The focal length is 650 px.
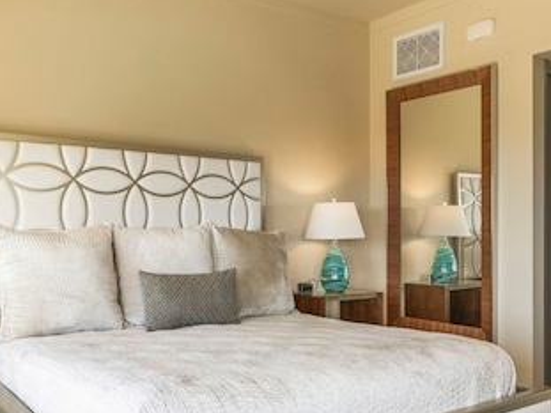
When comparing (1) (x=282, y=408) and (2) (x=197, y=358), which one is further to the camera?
(2) (x=197, y=358)

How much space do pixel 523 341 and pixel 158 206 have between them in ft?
8.45

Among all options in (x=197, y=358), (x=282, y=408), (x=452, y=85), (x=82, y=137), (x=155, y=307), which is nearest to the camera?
(x=282, y=408)

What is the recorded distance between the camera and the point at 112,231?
3591mm

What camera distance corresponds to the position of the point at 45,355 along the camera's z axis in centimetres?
258

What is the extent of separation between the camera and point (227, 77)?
4.70 m

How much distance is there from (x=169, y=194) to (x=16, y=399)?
1.87 metres

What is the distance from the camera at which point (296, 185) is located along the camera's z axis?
5.01m

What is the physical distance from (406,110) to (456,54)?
1.87 ft

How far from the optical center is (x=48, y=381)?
7.55 ft

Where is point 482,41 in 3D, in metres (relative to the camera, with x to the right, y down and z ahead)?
(1.44, -1.14, 4.66)

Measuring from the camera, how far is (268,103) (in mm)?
4900

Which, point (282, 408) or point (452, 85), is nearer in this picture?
point (282, 408)

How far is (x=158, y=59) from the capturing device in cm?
437

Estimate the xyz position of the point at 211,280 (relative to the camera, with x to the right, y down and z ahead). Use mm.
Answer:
(-346, 405, 3495)

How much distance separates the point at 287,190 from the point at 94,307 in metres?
2.10

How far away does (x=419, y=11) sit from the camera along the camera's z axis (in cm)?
509

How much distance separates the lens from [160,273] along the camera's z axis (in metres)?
3.48

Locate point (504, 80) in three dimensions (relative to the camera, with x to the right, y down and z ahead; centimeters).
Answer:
(155, -84, 452)

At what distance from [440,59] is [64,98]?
2702 millimetres

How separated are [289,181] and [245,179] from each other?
1.58ft

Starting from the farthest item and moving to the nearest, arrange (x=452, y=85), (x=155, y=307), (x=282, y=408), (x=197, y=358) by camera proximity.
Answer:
(x=452, y=85)
(x=155, y=307)
(x=197, y=358)
(x=282, y=408)

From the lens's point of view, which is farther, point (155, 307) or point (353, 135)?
point (353, 135)
